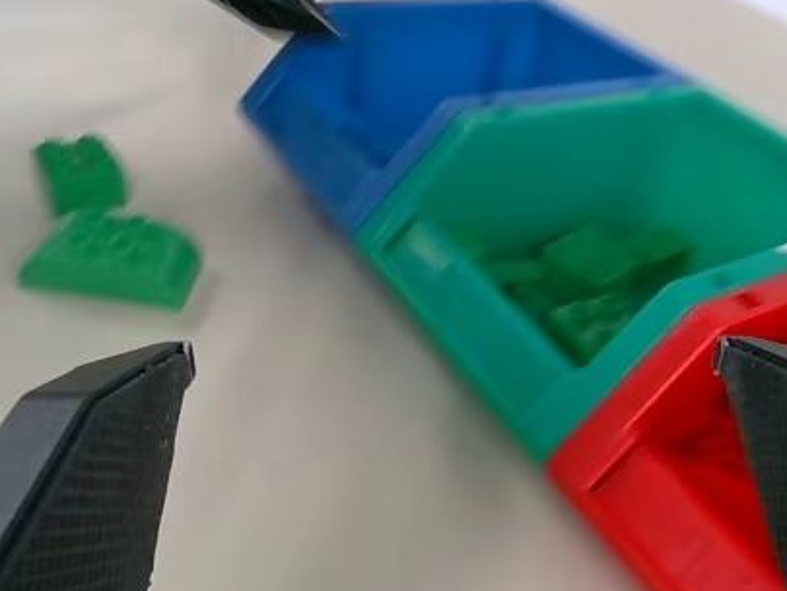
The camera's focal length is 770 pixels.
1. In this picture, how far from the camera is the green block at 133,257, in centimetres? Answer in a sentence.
From the lens, the green block at 133,257 is about 29.1 cm away.
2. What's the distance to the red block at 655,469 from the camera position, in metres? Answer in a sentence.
The red block at 655,469 has a depth from the camera of 0.216 m.
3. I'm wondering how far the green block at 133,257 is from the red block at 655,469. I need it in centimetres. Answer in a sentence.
The Euclidean distance from the red block at 655,469 to the green block at 133,257 measures 20.2 cm.
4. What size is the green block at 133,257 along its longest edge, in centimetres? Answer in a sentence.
At its longest, the green block at 133,257 measures roughly 5.8 cm.
